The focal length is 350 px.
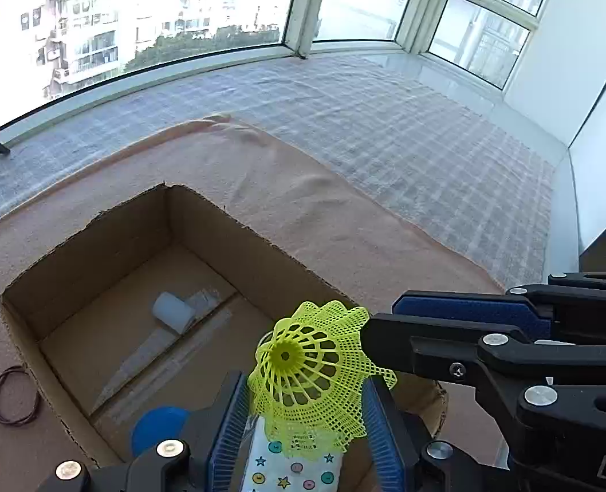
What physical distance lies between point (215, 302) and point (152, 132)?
0.306 m

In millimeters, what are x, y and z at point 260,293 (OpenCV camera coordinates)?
(-32, 36, 265)

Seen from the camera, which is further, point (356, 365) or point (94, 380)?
point (94, 380)

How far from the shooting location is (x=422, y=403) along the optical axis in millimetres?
204

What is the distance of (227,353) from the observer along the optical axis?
0.241 metres

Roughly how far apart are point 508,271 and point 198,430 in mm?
427

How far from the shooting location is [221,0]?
0.594 metres

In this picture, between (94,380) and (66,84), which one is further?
(66,84)

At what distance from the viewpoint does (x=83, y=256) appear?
22.4 centimetres

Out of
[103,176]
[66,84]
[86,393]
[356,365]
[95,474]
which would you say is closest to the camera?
[95,474]

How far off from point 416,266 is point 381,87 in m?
0.581

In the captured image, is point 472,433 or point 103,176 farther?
point 103,176

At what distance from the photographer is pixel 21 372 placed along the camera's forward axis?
19.1cm

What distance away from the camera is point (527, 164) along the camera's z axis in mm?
701

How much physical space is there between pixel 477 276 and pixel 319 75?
0.586 metres

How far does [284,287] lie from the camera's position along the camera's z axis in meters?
0.247

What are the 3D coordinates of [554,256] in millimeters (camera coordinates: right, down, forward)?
(397, 4, 456)

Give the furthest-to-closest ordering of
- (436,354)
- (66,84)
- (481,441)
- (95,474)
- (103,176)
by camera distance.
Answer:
(66,84)
(103,176)
(481,441)
(436,354)
(95,474)

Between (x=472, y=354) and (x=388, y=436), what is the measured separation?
0.096 ft

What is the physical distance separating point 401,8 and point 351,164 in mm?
1121

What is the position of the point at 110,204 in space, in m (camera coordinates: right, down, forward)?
(-0.199, -0.048, 0.328)

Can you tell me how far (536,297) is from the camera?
0.100 meters

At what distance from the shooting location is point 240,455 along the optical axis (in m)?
0.194
